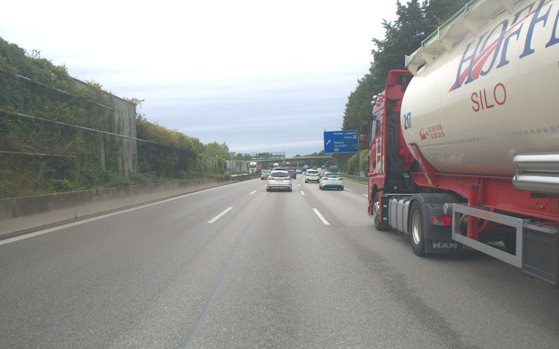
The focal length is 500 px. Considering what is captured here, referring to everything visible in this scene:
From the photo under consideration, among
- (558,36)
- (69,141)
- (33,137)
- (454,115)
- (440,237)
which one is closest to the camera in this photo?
(558,36)

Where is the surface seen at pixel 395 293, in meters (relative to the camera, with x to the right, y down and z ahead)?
(1.47, 1.43, 6.25)

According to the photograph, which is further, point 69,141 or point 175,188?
point 175,188

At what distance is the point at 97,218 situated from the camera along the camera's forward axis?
15373mm

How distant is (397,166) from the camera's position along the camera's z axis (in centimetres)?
1105

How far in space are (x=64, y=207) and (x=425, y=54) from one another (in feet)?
35.7

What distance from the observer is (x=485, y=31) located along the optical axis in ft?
22.7

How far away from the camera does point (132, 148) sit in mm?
24460

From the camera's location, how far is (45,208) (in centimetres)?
1343

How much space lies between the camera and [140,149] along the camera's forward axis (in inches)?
1004

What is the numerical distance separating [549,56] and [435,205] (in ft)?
12.5

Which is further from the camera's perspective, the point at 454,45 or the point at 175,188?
the point at 175,188

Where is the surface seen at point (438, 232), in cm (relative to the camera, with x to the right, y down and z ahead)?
(266, 92, 824)

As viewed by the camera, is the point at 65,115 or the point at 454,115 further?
the point at 65,115

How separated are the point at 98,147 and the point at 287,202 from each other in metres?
8.74

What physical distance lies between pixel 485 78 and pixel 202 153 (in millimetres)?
39199

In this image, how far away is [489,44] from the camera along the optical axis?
620 centimetres

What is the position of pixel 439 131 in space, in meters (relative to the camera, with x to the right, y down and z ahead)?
(2.66, -0.68, 8.22)

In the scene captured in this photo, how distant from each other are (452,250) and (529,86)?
3.15 meters

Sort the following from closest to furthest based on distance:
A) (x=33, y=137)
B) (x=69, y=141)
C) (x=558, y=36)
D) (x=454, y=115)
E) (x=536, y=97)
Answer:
(x=558, y=36)
(x=536, y=97)
(x=454, y=115)
(x=33, y=137)
(x=69, y=141)

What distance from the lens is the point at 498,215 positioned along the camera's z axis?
19.1ft

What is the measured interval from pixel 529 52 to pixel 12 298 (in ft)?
20.8

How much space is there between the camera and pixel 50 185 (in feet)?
49.8
